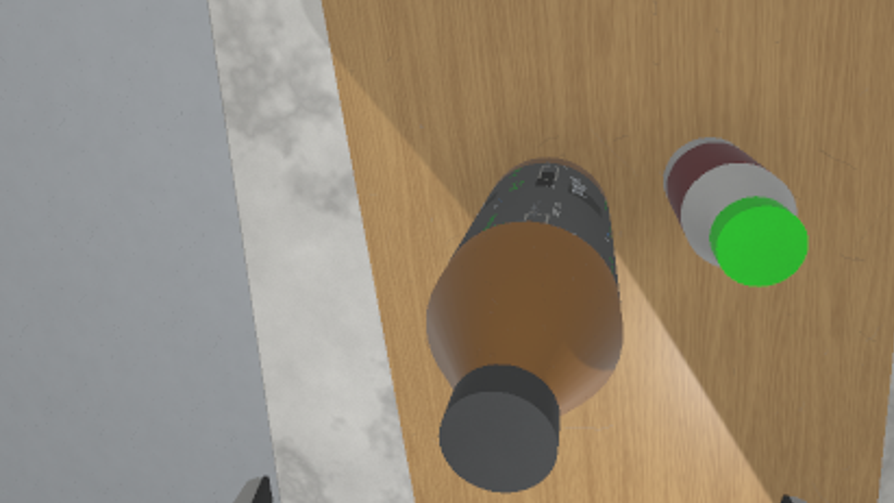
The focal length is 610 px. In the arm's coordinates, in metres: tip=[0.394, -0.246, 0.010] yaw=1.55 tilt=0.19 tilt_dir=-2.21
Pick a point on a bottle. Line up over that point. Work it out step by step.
Bottle: at (525, 323)
Where the gripper would land: (531, 433)
Offset right in the image ≈ -0.004 m
Offset up in the image ≈ 0.014 m
Image right, in the arm's axes = (cos(yaw), sin(yaw)) = (cos(1.55), sin(1.55)) = (0.021, 1.000)
Image up, in the arm's axes = (-sin(yaw), cos(yaw)) = (-1.000, 0.021)
Move = offset right × image right + offset up × image up = -0.004 × (0.021, 1.000) + 0.014 × (-1.000, 0.021) = (-0.014, -0.004) m
Target = tip + move = (0.394, -0.246) + (-0.014, -0.004) = (0.380, -0.250) m
Distance to move = √((-0.014)² + (-0.004)²) = 0.015 m
Already lined up (within 0.02 m)? 0.015 < 0.02, so yes
